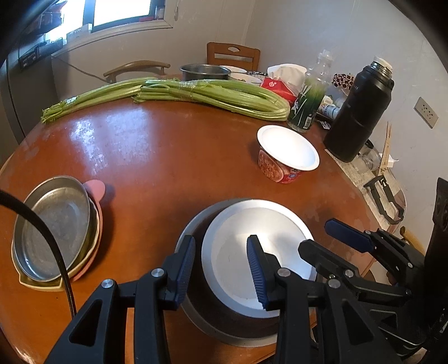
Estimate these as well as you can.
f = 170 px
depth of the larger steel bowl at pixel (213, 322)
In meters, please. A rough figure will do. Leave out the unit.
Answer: 0.11
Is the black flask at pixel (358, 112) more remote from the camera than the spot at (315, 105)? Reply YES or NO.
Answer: NO
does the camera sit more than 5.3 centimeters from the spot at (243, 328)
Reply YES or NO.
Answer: YES
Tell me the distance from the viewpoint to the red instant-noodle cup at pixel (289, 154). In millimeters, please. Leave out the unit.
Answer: 293
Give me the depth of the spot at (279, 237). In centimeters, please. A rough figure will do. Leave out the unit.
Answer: 16
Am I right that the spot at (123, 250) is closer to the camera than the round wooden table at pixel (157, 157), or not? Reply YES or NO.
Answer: YES
